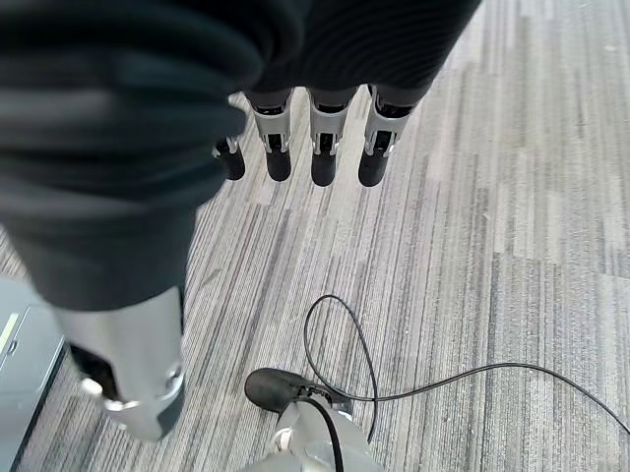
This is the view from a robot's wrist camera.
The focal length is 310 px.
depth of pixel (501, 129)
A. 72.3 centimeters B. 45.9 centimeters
A.
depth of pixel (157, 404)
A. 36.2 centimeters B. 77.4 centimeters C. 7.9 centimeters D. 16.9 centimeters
C.
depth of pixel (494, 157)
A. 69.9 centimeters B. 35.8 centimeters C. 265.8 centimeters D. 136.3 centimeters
A.
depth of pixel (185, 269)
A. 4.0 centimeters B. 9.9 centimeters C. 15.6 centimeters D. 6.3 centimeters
D.
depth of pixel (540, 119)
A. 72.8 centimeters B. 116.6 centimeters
A.
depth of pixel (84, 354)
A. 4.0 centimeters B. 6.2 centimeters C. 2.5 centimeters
B.
